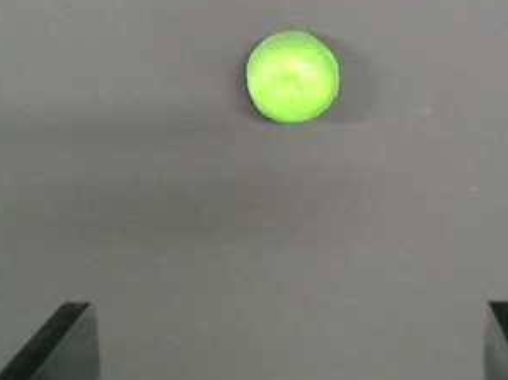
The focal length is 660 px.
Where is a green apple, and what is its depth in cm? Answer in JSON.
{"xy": [292, 75], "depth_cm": 50.3}
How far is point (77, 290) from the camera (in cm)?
61.3
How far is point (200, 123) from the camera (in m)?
0.58
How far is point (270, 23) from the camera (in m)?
0.56
